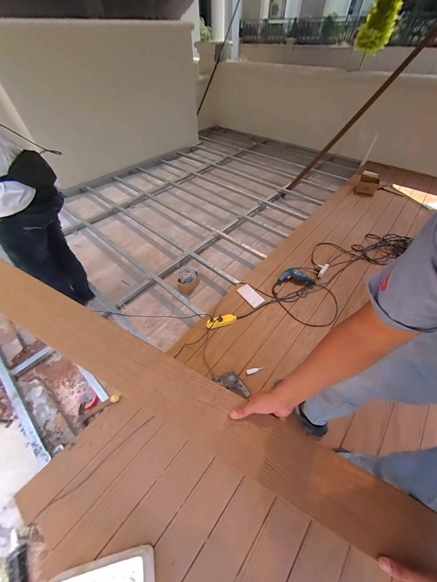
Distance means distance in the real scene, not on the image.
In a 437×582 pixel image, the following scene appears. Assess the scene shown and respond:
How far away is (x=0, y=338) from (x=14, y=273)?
1.05 metres

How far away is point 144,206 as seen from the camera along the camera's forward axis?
2407 millimetres

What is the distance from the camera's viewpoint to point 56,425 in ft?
3.61

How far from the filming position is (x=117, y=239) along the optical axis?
7.120 ft

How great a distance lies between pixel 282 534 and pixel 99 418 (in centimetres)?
95.1

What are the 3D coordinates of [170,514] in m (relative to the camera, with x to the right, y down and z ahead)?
(-0.197, 0.921, 0.859)

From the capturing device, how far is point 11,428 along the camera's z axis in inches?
44.30

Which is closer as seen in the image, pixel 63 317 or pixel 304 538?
pixel 63 317

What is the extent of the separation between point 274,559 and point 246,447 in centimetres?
75.7

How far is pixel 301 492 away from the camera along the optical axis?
0.46 m

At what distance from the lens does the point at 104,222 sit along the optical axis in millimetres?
2251

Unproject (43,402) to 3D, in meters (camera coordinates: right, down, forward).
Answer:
(-0.968, 0.620, 1.157)

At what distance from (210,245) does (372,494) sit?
1.94m

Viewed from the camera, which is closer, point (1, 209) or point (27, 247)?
point (1, 209)

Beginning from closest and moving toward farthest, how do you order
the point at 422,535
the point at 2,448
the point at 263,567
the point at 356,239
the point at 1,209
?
1. the point at 422,535
2. the point at 263,567
3. the point at 1,209
4. the point at 2,448
5. the point at 356,239

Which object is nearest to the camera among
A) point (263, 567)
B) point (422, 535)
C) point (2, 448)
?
point (422, 535)

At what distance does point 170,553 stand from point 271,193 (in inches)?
113.59

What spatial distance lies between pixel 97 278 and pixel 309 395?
181.2cm

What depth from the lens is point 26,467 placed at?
3.399 ft

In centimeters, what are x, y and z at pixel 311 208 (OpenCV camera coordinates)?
(106.5, -94.4, 239.9)

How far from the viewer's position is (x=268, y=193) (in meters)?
2.52

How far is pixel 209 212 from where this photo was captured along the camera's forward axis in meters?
2.33
